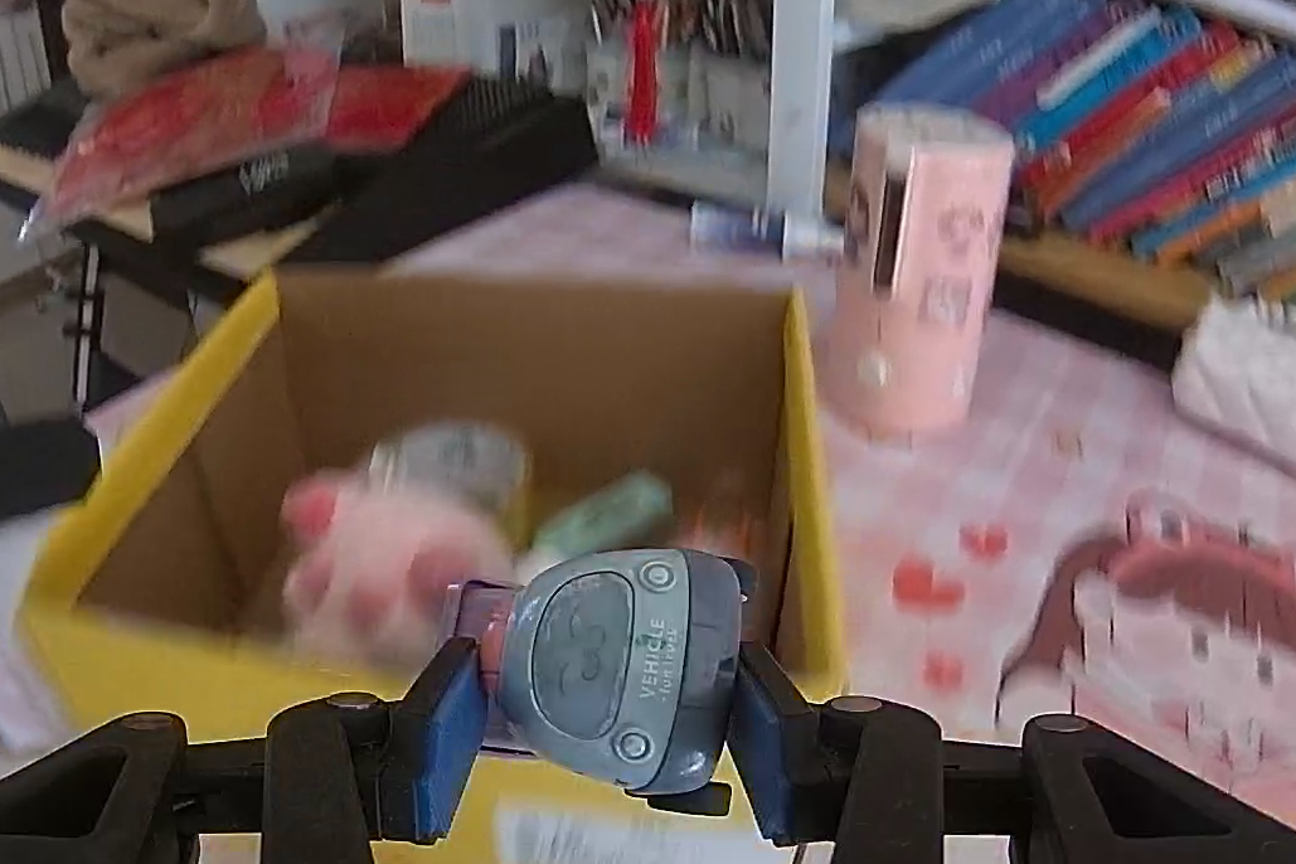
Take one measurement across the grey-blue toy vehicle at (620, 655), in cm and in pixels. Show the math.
Real size: about 3.3 cm
Endpoints: (596, 780), (642, 548)
Size in pixels = sqrt((642 - 596)^2 + (780 - 548)^2) = 237 px
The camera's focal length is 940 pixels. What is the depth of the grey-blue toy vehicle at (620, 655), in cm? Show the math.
Depth = focal length * real size / size in pixels = 940 * 3.3 / 237 = 13.1 cm
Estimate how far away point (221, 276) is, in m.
0.674
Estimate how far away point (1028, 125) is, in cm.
61.0
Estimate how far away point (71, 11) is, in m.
1.039
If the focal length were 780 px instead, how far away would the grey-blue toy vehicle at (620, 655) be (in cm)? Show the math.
Depth = focal length * real size / size in pixels = 780 * 3.3 / 237 = 10.9 cm
